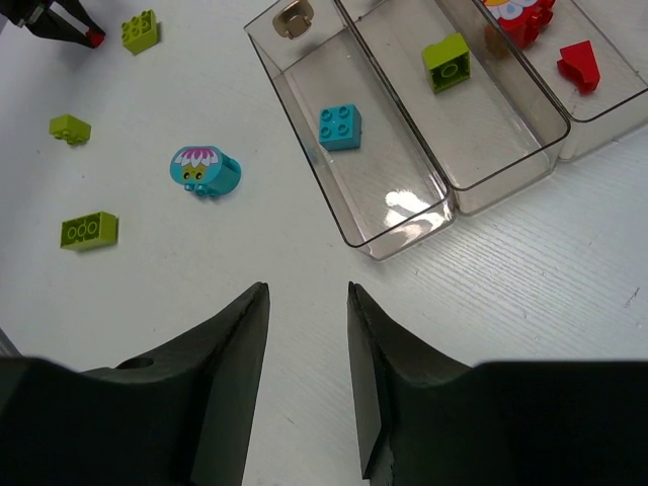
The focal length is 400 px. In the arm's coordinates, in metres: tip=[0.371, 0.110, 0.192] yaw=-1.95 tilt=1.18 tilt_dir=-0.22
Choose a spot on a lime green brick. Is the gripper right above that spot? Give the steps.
Lime green brick: at (91, 232)
Spot straight below the gripper: (400, 325)
Error right in the image ≈ -0.332 m
Error up in the image ≈ 0.106 m
Image right, in the arm's axes = (cos(yaw), sin(yaw)) = (cos(-1.95), sin(-1.95)) = (-0.370, -0.929)
Image up, in the arm's axes = (-sin(yaw), cos(yaw)) = (0.929, -0.370)
Move = error right · image right + error up · image up = -0.332 · (-0.370, -0.929) + 0.106 · (0.929, -0.370) = (0.221, 0.269) m
Goal = tip + move = (0.371, 0.110) + (0.221, 0.269) = (0.592, 0.379) m
Length of the move = √(0.221² + 0.269²) = 0.348 m
Lined up (within 0.02 m)? 0.348 ≥ 0.02, so no
